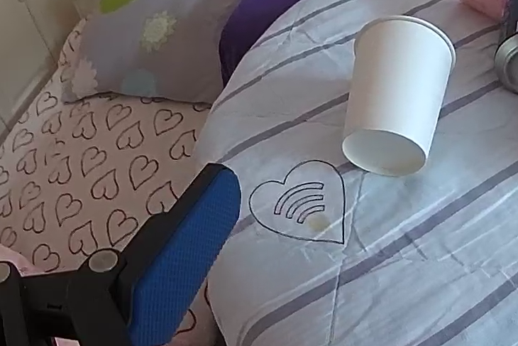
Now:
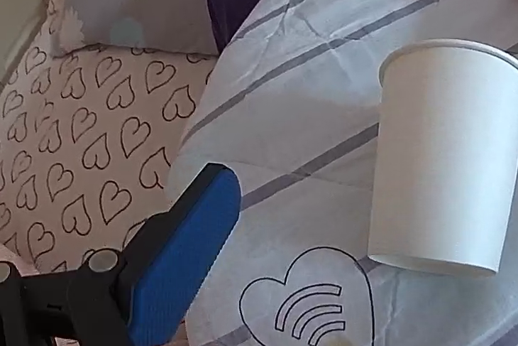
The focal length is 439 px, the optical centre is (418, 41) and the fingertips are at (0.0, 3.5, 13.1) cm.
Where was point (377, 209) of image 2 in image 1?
[347, 126]
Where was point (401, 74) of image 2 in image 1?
[364, 40]
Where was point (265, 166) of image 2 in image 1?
[275, 116]
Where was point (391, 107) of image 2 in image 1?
[358, 63]
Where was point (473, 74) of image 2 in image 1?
[408, 36]
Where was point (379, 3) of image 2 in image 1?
[359, 21]
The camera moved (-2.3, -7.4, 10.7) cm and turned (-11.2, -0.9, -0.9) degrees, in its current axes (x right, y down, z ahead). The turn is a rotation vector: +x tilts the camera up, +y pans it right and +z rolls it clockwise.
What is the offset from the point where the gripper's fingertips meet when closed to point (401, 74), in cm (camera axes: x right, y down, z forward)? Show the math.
Match in image 1: (364, 40)
Lens distortion: small
Corrected for the turn = (364, 40) rotated by (11.2, 0.9, 0.9) degrees = (371, -48)
Disparity in y = -48 − 74 = -122 px
Pixels from centre = -48 − 41 = -89 px
Depth = (focal length × move down − pixels from centre × move ahead) ÷ disparity = (439 × (-7.4) − (-89) × 10.7) ÷ (-122) = (-3248.6 − (-952.3)) ÷ (-122) = -2296.3 ÷ (-122) = 18.8 cm
Right of the camera = (x − centre x) × depth ÷ focal length = (401 − 418) × 18.8 ÷ 439 = -0.7 cm
Down from the camera = (y − centre y) × depth ÷ focal length = (74 − 41) × 18.8 ÷ 439 = 1.4 cm
Offset = (right, down, depth) − fingertips = (-0.7, 1.4, 18.8) − (0.0, 3.5, 13.1) = (-0.7, -2.1, 5.7) cm
Is that point where the fingertips would close? no
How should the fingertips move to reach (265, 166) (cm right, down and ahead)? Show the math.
Match in image 1: (275, 116)
Lens distortion: large, but it mostly cancels out here
Corrected for the turn = (275, 116) rotated by (11.2, 0.9, 0.9) degrees = (284, 27)
Disparity in y = 27 − 166 = -139 px
Pixels from centre = 27 − 41 = -14 px
Depth = (focal length × move down − pixels from centre × move ahead) ÷ disparity = (439 × (-7.4) − (-14) × 10.7) ÷ (-139) = (-3248.6 − (-149.8)) ÷ (-139) = -3098.8 ÷ (-139) = 22.3 cm
Right of the camera ≈ -8.4 cm
Down from the camera ≈ 6.9 cm
Offset = (right, down, depth) − fingertips = (-8.4, 6.9, 22.3) − (0.0, 3.5, 13.1) = (-8.4, 3.4, 9.2) cm
Is that point where the fingertips would close? no
